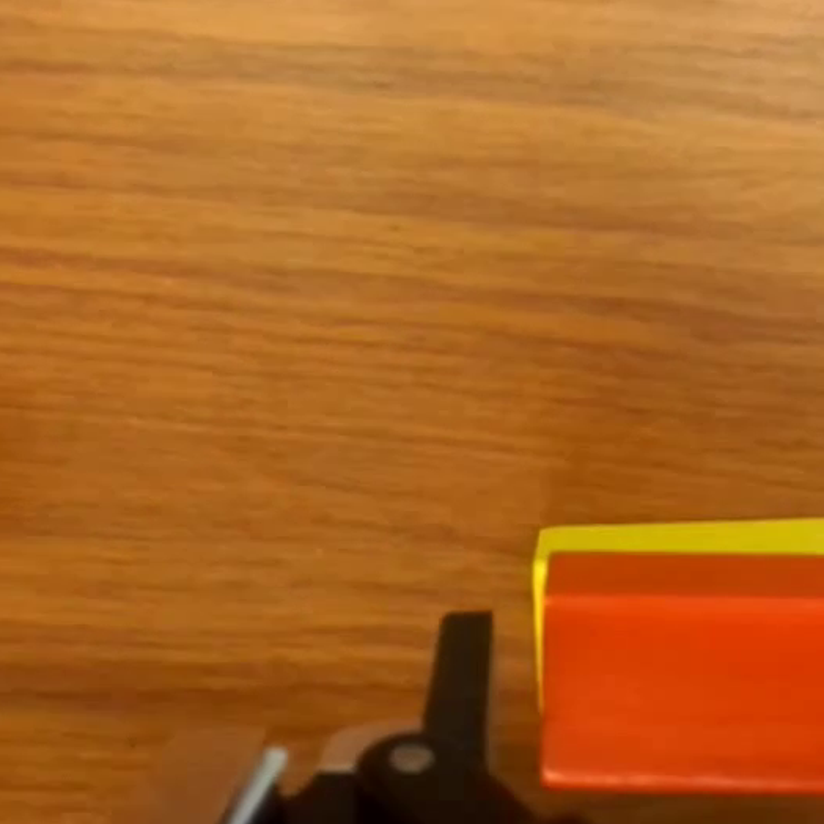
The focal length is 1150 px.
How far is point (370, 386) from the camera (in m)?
0.214
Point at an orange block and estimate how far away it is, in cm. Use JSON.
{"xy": [760, 689], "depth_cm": 14.6}
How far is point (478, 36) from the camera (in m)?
0.200
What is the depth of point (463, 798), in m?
0.114
